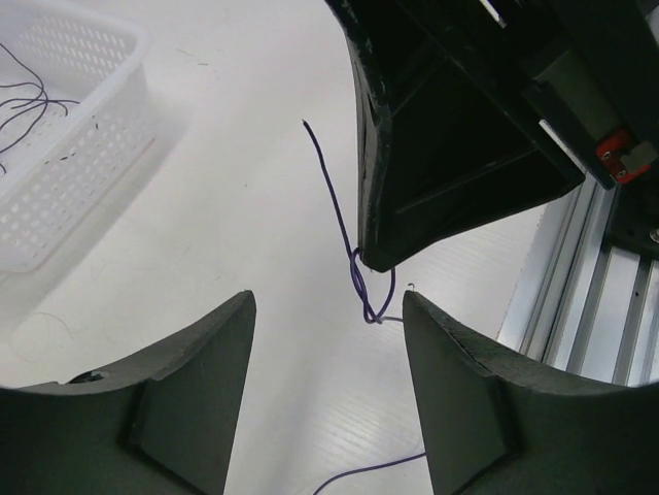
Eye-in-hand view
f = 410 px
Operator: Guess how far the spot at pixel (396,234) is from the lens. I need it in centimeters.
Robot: About 14.4 centimeters.
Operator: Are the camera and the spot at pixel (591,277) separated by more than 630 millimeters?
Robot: No.
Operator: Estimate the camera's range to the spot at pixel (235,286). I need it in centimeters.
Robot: About 34.0 centimeters.
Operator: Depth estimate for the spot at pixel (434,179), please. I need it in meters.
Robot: About 0.125 meters.
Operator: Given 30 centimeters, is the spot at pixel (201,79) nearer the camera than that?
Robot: No.
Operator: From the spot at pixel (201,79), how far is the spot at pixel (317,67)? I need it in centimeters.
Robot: About 13.7 centimeters.
